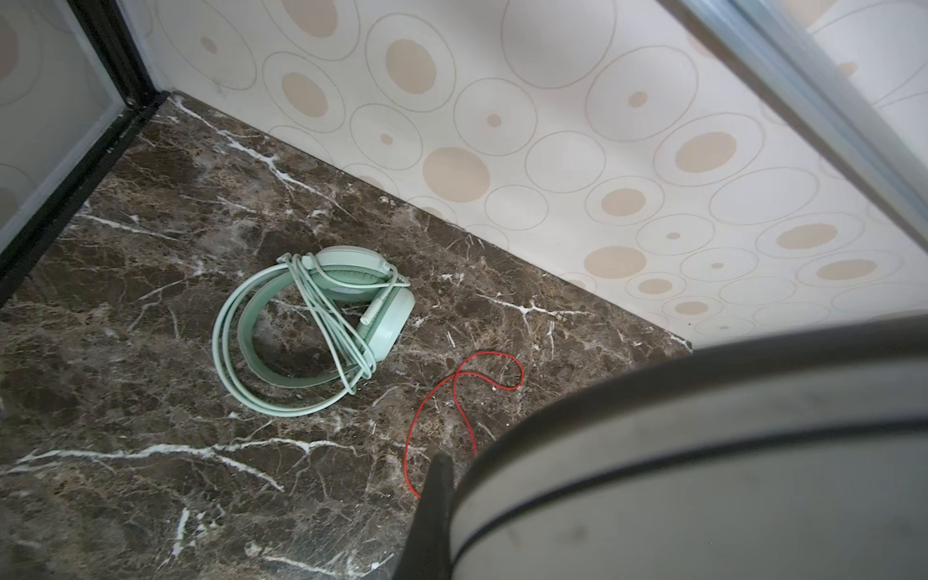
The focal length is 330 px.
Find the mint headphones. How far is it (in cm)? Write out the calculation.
Location: (349, 274)
Edge pixels: (256, 273), (361, 378)
Apparent size = sqrt((361 - 256)^2 + (378 - 273)^2) = 148 px
True size ≈ 16.9 cm
Depth = focal length * true size / apparent size = 330 * 16.9 / 148 = 37.7 cm
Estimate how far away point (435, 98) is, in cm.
39.4
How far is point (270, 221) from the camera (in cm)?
45.3
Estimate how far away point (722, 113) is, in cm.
33.7
